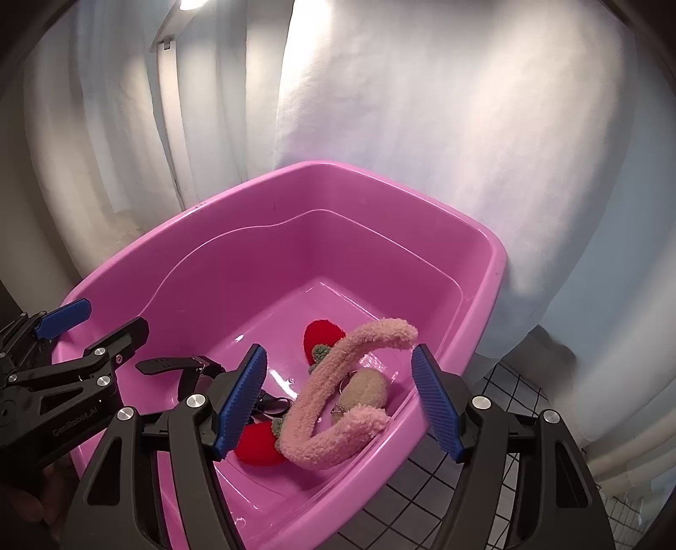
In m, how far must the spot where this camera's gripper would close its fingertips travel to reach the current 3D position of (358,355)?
0.14

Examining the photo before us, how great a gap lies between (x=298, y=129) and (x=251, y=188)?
0.09 meters

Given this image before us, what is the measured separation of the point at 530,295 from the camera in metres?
0.19

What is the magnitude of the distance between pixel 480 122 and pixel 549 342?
287 mm

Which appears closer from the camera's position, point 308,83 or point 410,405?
point 410,405

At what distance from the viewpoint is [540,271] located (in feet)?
0.56

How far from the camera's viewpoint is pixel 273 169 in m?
0.31

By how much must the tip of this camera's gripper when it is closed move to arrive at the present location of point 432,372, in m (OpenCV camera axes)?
(0.035, -0.004, -0.036)

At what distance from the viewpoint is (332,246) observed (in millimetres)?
359

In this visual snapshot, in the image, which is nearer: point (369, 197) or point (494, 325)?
point (494, 325)

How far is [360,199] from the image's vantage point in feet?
0.96

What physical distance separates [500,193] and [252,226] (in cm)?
25.8

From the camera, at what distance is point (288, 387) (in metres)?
0.30

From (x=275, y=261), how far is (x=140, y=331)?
0.707 ft

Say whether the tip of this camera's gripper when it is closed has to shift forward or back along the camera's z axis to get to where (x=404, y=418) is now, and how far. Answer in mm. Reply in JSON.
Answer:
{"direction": "back", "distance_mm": 23}

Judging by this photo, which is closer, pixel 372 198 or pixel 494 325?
pixel 494 325

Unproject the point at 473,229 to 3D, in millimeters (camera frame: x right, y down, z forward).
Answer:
(126, -55, 216)

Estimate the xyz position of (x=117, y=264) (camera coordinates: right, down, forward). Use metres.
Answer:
(-0.196, -0.022, 0.168)

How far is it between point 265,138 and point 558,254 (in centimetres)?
42.8

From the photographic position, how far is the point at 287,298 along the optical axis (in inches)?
15.06

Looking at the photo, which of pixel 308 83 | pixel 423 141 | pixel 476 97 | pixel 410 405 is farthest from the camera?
pixel 423 141

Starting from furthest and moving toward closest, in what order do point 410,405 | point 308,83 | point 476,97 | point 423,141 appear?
point 423,141, point 308,83, point 476,97, point 410,405

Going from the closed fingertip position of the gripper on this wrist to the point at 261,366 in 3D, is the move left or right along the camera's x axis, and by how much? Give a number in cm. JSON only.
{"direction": "left", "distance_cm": 3.5}

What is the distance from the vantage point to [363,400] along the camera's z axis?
228 mm

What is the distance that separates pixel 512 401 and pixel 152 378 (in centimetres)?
47.6

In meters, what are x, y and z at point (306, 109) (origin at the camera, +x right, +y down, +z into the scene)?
(-0.036, -0.198, 0.237)

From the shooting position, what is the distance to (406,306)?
1.063ft
